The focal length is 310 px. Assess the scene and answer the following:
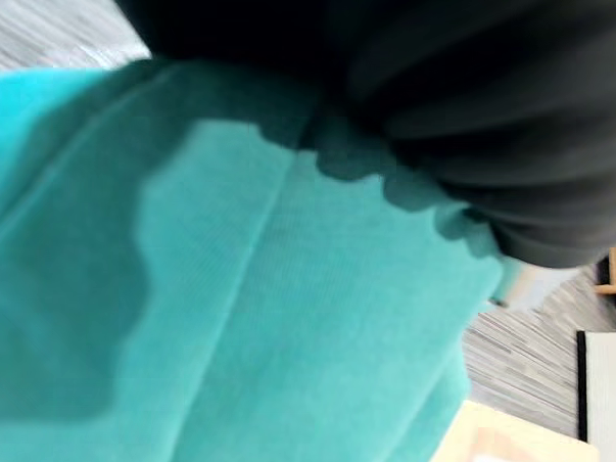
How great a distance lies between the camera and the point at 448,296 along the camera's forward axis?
8.1cm

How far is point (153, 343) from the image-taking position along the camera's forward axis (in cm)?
6.4

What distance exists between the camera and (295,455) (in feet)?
0.243

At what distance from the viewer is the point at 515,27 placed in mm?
46

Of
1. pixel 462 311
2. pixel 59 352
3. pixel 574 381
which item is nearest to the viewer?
pixel 59 352

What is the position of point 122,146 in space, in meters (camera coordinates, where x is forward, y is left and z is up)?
(0.063, 0.036, 0.016)

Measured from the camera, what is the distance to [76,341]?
6.2 centimetres

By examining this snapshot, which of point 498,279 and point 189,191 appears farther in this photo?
point 498,279

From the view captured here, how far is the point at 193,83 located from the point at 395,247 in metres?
0.056

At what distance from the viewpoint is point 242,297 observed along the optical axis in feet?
0.228

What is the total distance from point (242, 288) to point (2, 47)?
0.900 m

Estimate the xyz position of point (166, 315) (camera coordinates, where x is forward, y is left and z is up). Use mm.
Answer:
(64, 29, -17)

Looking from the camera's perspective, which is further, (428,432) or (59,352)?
(428,432)

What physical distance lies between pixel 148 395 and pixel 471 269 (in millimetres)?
82

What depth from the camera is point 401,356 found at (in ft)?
0.263

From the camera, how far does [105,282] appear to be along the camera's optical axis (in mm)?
62

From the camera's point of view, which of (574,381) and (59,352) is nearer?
(59,352)

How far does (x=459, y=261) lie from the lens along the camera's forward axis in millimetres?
80

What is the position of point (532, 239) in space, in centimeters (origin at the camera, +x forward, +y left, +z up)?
(8.2, -6.1, -0.2)

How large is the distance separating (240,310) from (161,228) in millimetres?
24

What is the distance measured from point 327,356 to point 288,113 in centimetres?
5.6

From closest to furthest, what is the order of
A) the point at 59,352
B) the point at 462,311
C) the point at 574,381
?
the point at 59,352 → the point at 462,311 → the point at 574,381

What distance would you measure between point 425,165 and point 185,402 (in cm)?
7.5
